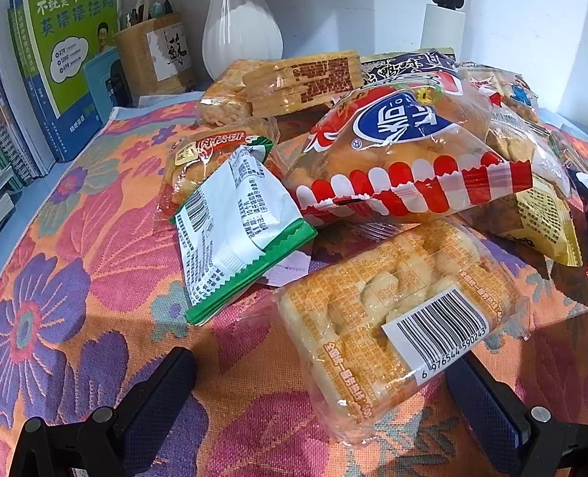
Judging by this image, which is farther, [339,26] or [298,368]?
[339,26]

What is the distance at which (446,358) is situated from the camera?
6.8 cm

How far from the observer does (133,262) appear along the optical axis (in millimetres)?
143

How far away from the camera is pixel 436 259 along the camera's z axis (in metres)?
0.092

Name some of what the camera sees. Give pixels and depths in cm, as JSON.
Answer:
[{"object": "floral tablecloth", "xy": [77, 292], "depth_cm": 13.3}, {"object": "red-and-white striped bread bag", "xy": [407, 154], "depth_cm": 8.5}]

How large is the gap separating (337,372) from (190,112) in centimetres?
27.1

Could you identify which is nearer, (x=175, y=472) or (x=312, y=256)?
(x=175, y=472)

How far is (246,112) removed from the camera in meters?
0.209

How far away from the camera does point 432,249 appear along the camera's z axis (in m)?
0.096

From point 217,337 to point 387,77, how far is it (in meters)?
0.208

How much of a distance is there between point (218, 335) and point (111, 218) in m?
0.121

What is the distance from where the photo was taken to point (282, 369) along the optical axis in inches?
4.00

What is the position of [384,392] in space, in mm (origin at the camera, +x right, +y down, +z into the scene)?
(23, 40, 66)

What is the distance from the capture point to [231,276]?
103 millimetres

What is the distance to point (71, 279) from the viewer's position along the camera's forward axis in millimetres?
140

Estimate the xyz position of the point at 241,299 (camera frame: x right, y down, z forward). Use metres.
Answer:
(-0.023, 0.026, 0.123)

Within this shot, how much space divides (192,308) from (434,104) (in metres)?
0.118
